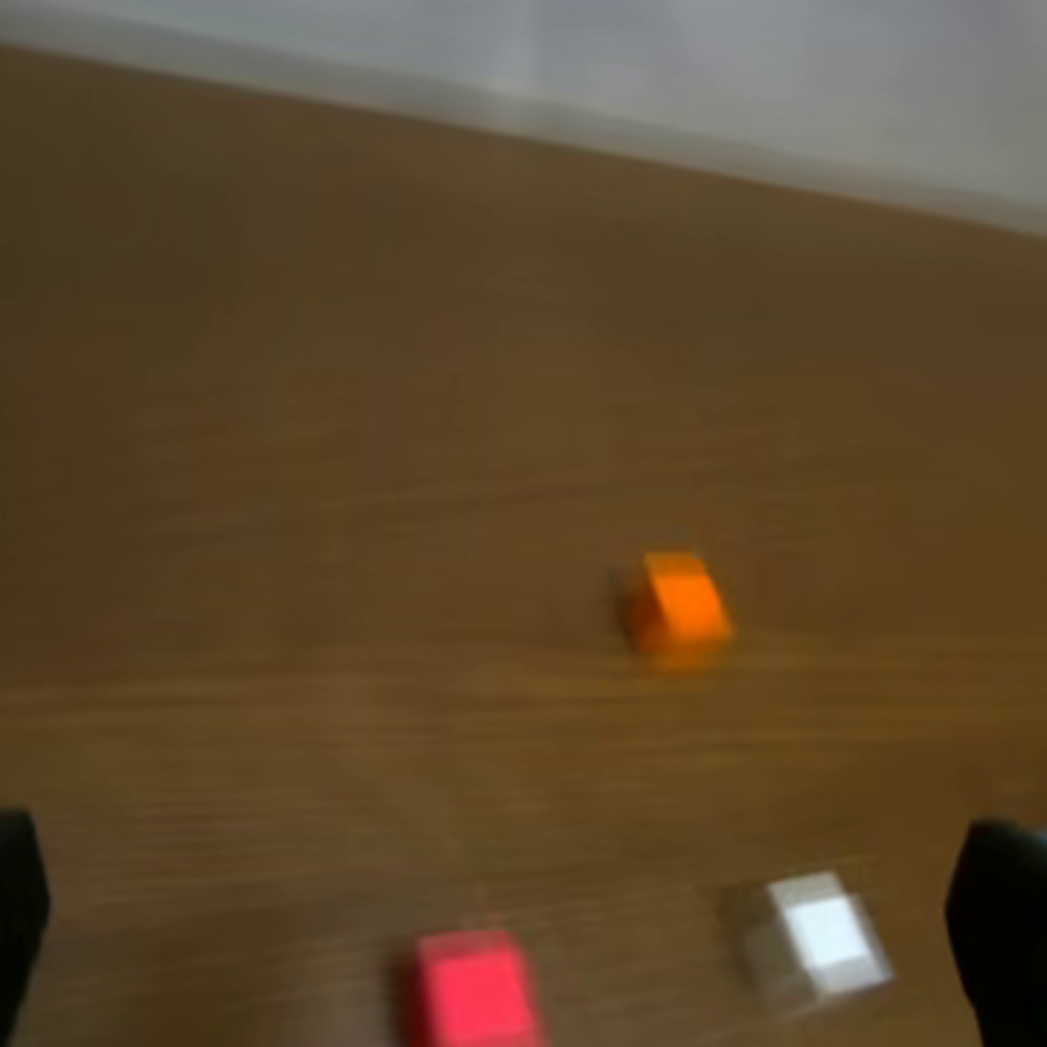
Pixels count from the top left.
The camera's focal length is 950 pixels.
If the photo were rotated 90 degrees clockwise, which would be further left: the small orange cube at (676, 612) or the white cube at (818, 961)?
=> The white cube.
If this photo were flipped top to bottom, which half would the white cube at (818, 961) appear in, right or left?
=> Right.
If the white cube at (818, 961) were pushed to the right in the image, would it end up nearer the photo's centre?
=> No.
